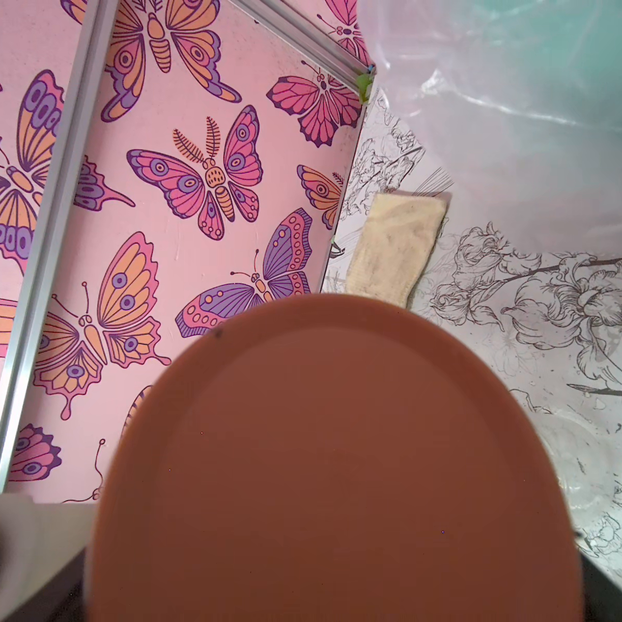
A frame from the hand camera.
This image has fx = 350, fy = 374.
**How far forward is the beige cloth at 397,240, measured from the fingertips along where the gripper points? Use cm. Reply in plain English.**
Measured along the approach axis, the fingertips are short of the beige cloth at 397,240 by 38.7 cm.

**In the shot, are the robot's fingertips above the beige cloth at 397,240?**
No.

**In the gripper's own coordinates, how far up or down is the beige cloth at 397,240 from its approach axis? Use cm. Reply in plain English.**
The up/down move of the end effector in its own frame that lines it up with the beige cloth at 397,240 is 4.7 cm down.

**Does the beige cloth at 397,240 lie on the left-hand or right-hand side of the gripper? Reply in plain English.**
Compared with the jaws, the beige cloth at 397,240 is off to the right.

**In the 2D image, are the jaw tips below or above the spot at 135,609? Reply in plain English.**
The jaw tips appear above the spot at 135,609 in the 2D image.

